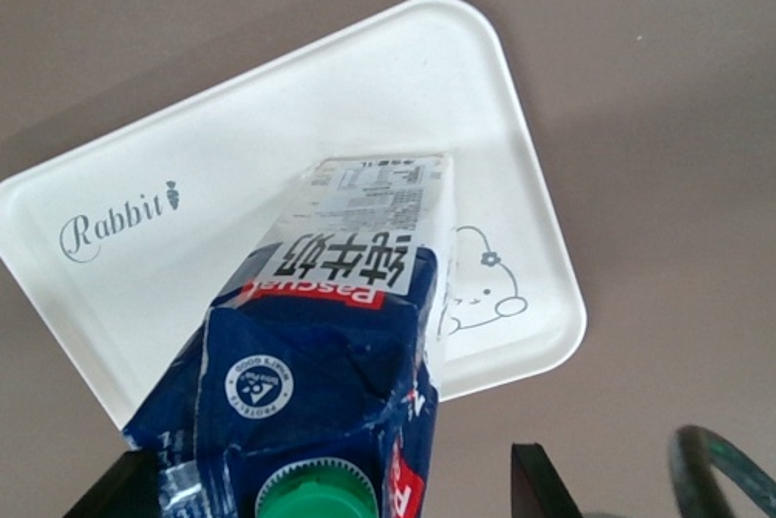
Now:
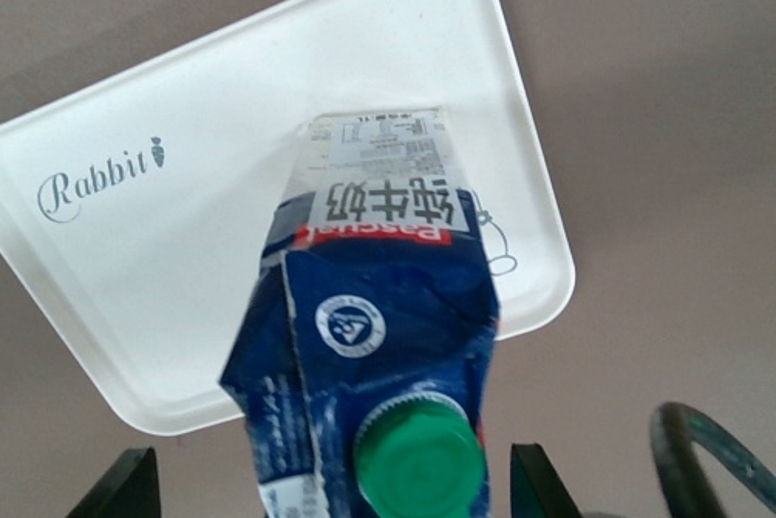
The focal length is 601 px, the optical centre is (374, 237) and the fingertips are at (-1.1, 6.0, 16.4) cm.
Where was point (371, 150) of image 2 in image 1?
[360, 199]
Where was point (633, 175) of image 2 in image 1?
[643, 216]
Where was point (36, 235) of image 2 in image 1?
[58, 275]
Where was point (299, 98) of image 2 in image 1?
[307, 143]
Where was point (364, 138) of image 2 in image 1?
[359, 185]
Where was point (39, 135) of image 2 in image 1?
[61, 180]
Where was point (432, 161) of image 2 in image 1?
[410, 214]
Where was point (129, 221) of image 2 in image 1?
[145, 261]
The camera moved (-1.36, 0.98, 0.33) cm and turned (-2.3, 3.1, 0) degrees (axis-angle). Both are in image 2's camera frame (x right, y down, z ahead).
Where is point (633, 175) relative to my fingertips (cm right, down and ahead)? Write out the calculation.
Same point in image 1: (643, 216)
Lens distortion: small
Without the rotation = (643, 216) rotated by (2.3, -3.1, 0) degrees = (605, 193)
Disparity in x = 605 - 633 = -28 px
Pixels from centre = 605 - 374 = 231 px
Depth = (focal length * move right - pixels from centre * move ahead) / disparity = (601 * (-1.36) - 231 * 0.33) / (-28) = (-817.36 - 76.23) / (-28) = -893.59 / (-28) = 31.9 cm
Right of the camera = (x - centre x) * depth / focal length = (633 - 374) * 31.9 / 601 = 13.7 cm
Down from the camera = (y - centre y) * depth / focal length = (175 - 237) * 31.9 / 601 = -3.3 cm
Offset = (right, down, depth) - fingertips = (13.7, -3.3, 31.9) - (-1.1, 6.0, 16.4) = (14.8, -9.3, 15.5) cm
Would closing now pinch that exact spot? no
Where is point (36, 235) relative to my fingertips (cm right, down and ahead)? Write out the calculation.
Same point in image 1: (58, 275)
Lens distortion: small
Without the rotation = (58, 275) rotated by (2.3, -3.1, 0) degrees = (16, 252)
Disparity in x = 16 - 36 = -20 px
Pixels from centre = 16 - 374 = -358 px
Depth = (focal length * move right - pixels from centre * move ahead) / disparity = (601 * (-1.36) - (-358) * 0.33) / (-20) = (-817.36 - (-118.14)) / (-20) = -699.22 / (-20) = 35.0 cm
Right of the camera ~ -19.9 cm
Down from the camera ~ -0.1 cm
Offset = (right, down, depth) - fingertips = (-19.9, -0.1, 35.0) - (-1.1, 6.0, 16.4) = (-18.8, -6.1, 18.6) cm
Would closing now pinch that exact spot? no
